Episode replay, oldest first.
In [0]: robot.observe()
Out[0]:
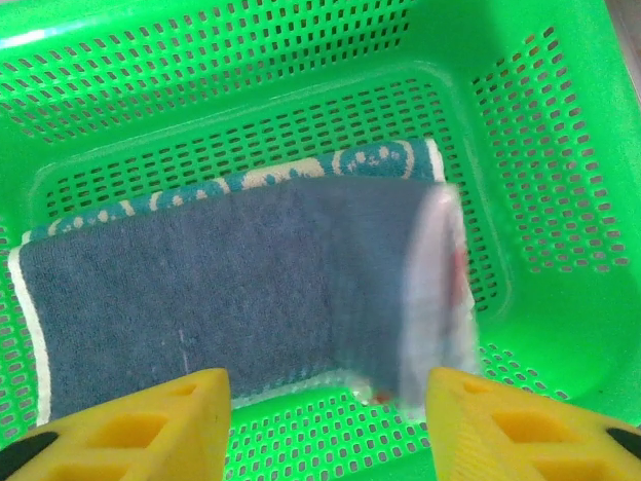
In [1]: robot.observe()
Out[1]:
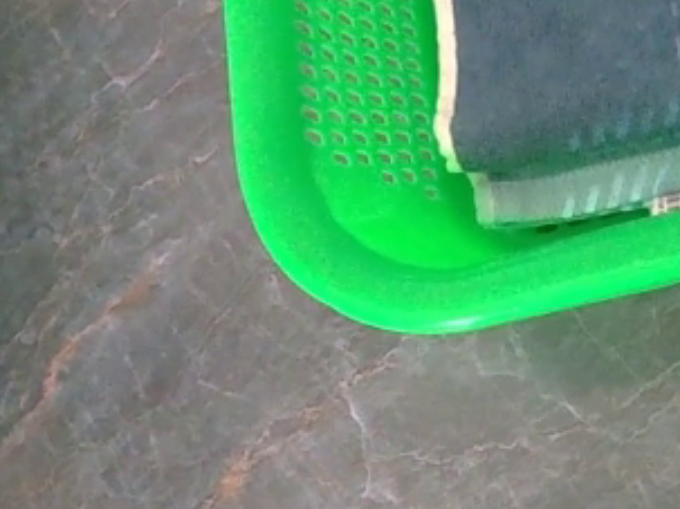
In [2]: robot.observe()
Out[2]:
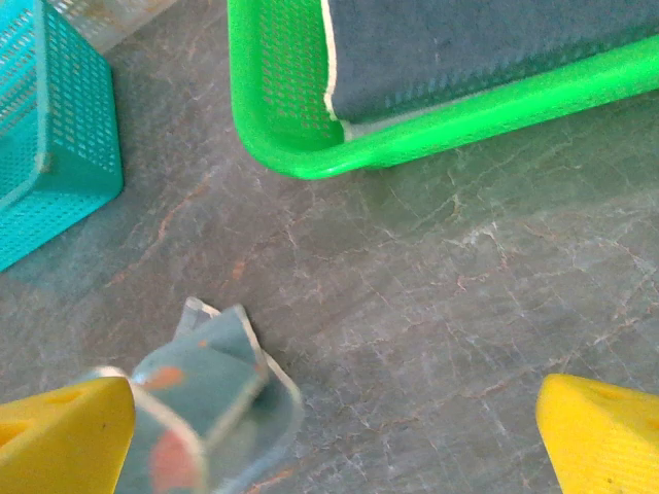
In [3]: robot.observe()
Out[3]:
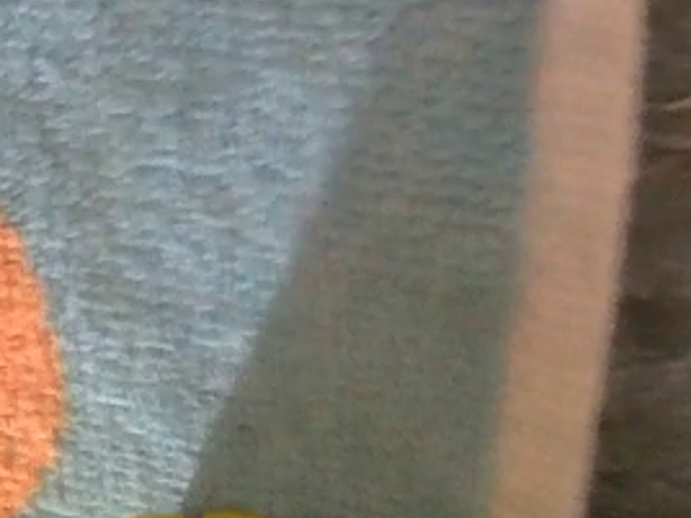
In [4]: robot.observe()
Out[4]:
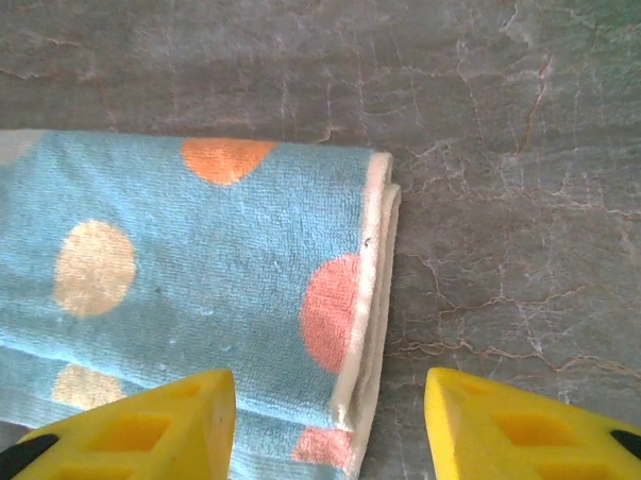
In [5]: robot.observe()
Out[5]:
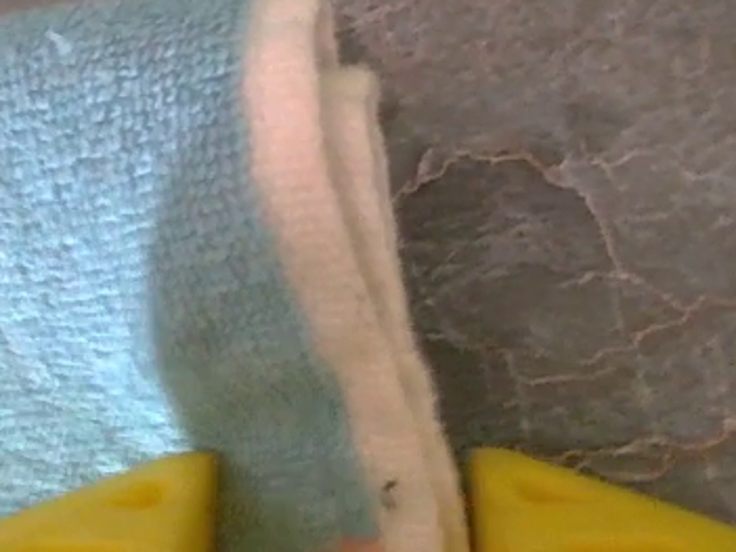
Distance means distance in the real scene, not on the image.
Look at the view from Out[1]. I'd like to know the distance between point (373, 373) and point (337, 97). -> I get 4.2 inches.
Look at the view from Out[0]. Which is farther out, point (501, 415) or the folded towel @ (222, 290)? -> the folded towel @ (222, 290)
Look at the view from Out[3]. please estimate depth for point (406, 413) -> Maybe 3.6 inches.
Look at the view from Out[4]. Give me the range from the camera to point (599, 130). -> Somewhere near 5.9 inches.
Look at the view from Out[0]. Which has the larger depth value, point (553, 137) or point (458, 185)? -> Point (458, 185) is further.
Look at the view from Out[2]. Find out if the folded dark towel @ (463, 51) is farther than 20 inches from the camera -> No.
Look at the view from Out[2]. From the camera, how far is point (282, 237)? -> 13.5 inches.
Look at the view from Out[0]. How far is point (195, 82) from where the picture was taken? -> About 9.3 inches from the camera.
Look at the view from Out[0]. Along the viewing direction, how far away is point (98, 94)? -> It's 8.8 inches away.
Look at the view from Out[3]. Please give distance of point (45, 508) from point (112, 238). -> I get 1.1 inches.
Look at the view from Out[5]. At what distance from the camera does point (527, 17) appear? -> Point (527, 17) sits about 3.6 inches away.
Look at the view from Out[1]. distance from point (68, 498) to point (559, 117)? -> That's roughly 10.8 inches.
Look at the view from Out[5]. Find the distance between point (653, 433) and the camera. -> The camera is 3.7 inches from point (653, 433).
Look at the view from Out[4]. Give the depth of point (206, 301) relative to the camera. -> Depth: 6.8 inches.
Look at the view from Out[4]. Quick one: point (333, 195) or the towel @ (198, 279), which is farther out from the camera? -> The more distant is the towel @ (198, 279).
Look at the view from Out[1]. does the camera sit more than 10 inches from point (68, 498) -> Yes.
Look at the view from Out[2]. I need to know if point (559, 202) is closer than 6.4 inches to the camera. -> No.
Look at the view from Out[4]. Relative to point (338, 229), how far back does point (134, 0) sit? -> Looks like 2.7 inches.
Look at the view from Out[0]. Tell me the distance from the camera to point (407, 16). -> Approximately 9.2 inches.
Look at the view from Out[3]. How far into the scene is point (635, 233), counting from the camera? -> It's 3.4 inches away.
